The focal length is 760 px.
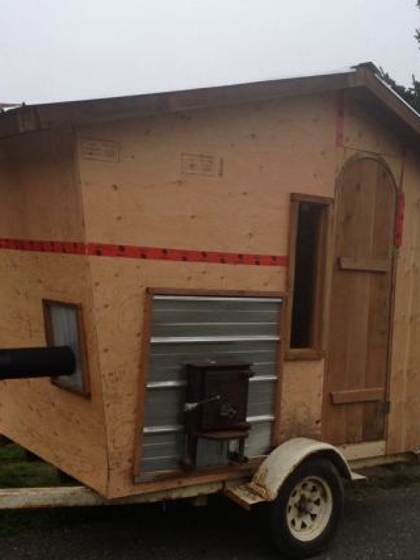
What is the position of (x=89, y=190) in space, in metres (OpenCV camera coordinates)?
(-0.70, -0.52, 4.37)

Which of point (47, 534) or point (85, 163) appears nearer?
point (85, 163)

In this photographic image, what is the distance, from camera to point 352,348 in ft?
19.3

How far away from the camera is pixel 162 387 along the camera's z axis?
471 cm

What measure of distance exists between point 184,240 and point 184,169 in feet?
1.47

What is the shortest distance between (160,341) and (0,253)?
160cm

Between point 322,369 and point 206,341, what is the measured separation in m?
1.14

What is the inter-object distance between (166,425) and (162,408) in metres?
0.11

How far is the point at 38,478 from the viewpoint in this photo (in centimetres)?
637

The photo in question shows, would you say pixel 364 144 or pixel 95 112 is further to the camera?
pixel 364 144

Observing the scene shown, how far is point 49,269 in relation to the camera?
193 inches

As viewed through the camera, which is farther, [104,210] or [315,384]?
[315,384]

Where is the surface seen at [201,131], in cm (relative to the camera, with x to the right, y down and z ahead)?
(-5, -95, 483)

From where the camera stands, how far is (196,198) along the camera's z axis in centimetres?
483

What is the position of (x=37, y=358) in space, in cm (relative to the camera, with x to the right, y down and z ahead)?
(-106, 48, 465)

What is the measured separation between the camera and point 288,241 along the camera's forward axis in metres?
5.31

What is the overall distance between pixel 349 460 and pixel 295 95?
9.22 ft

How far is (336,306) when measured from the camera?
5729mm

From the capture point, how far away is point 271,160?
5.20 meters

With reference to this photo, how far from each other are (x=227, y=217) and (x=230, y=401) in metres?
1.20

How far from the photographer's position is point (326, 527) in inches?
207
